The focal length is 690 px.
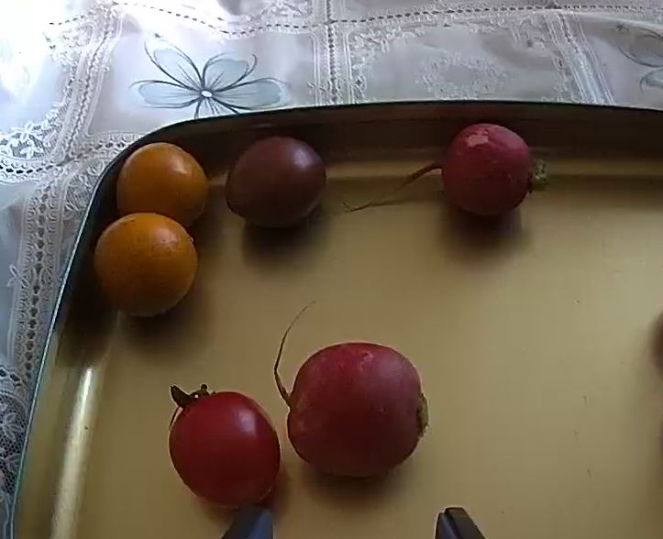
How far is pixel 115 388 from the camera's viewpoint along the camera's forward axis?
0.240 meters

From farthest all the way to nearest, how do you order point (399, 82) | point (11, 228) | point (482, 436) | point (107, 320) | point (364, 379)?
point (399, 82), point (11, 228), point (107, 320), point (482, 436), point (364, 379)

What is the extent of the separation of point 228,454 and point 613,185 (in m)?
0.197

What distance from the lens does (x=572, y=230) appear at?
26.8cm

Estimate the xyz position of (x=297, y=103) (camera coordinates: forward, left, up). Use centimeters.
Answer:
(34.9, 1.8, 8.7)

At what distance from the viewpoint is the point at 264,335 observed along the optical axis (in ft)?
0.822

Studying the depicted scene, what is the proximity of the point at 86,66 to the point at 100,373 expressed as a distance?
18.5 centimetres

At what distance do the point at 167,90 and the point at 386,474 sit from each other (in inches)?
8.84

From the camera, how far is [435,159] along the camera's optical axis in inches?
11.33

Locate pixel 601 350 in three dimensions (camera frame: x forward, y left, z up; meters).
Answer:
(0.237, -0.099, -0.028)

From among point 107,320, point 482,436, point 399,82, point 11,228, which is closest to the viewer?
point 482,436

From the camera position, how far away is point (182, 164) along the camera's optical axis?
26.8cm

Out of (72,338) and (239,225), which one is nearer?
(72,338)

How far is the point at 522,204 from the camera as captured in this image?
0.277 m

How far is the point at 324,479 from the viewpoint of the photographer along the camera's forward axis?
216 millimetres

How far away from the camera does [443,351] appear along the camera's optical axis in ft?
0.794

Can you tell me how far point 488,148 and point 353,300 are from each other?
0.077 meters

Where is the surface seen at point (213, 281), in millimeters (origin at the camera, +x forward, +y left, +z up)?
(266, 46, -4)

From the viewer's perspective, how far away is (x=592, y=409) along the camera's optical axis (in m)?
0.224

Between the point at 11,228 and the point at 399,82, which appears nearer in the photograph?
the point at 11,228

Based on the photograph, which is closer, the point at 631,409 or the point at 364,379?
the point at 364,379

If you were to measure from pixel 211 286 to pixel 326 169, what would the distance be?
7.2 centimetres

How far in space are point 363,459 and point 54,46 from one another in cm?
30.6
